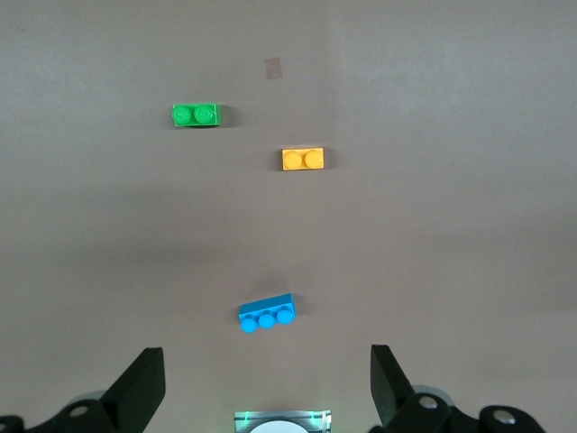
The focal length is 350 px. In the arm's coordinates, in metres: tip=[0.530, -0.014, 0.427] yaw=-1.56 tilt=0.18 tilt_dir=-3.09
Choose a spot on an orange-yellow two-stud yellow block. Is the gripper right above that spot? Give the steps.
Orange-yellow two-stud yellow block: pixel (295, 158)
Spot straight below the gripper: (282, 188)
Error right in the image ≈ 0.022 m
Error up in the image ≈ 0.053 m
Image right, in the arm's axes = (cos(yaw), sin(yaw)) = (cos(-1.56), sin(-1.56)) = (0.011, -1.000)
Image up, in the arm's axes = (-sin(yaw), cos(yaw)) = (1.000, 0.011)
Move = error right × image right + error up × image up = 0.022 × (0.011, -1.000) + 0.053 × (1.000, 0.011) = (0.053, -0.021) m
Target = tip + move = (0.530, -0.014) + (0.053, -0.021) = (0.583, -0.035) m
Distance to move = √(0.053² + (-0.021)²) = 0.057 m
Lined up (within 0.02 m)? 0.057 ≥ 0.02, so no
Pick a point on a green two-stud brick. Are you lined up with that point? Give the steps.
Green two-stud brick: pixel (187, 115)
Spot straight below the gripper: (282, 188)
Error right in the image ≈ -0.134 m
Error up in the image ≈ 0.119 m
Image right, in the arm's axes = (cos(yaw), sin(yaw)) = (cos(-1.56), sin(-1.56)) = (0.011, -1.000)
Image up, in the arm's axes = (-sin(yaw), cos(yaw)) = (1.000, 0.011)
Move = error right × image right + error up × image up = -0.134 × (0.011, -1.000) + 0.119 × (1.000, 0.011) = (0.118, 0.135) m
Target = tip + move = (0.530, -0.014) + (0.118, 0.135) = (0.648, 0.121) m
Distance to move = √(0.118² + 0.135²) = 0.179 m
Lined up (within 0.02 m)? 0.179 ≥ 0.02, so no
